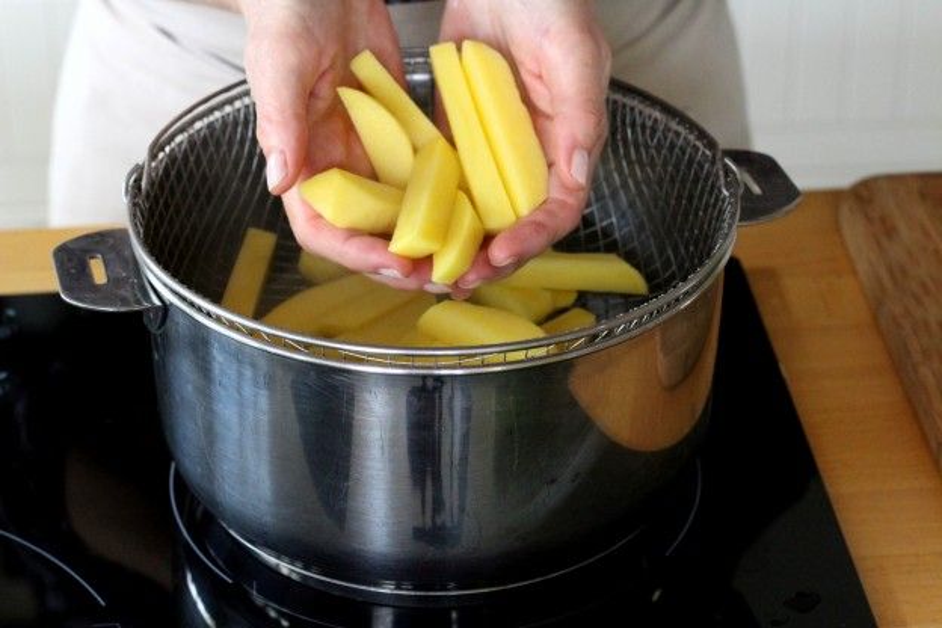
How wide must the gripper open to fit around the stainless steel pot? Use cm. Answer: About 23.1cm across.
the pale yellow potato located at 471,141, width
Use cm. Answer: Somewhere near 1.2cm.
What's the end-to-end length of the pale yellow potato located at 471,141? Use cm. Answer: About 7.9cm, I think.
